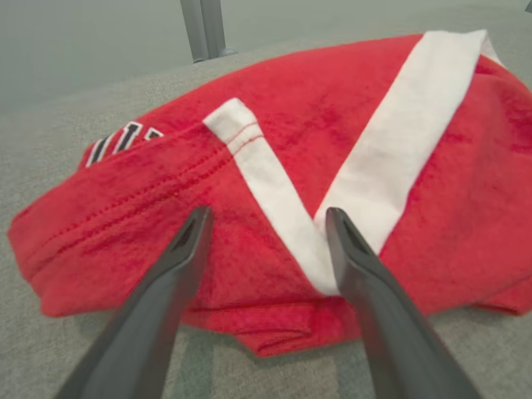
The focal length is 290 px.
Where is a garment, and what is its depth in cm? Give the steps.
Pixel: (389, 128)
Endpoints: (292, 54), (340, 341)
Apparent span = √((340 - 292)² + (341 - 54)²) = 291 px
True span ≈ 11.9 cm
Depth = focal length × true span / apparent span = 290 × 11.9 / 291 = 11.9 cm
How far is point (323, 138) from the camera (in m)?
0.11
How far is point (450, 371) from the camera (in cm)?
5.4
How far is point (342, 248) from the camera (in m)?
0.08
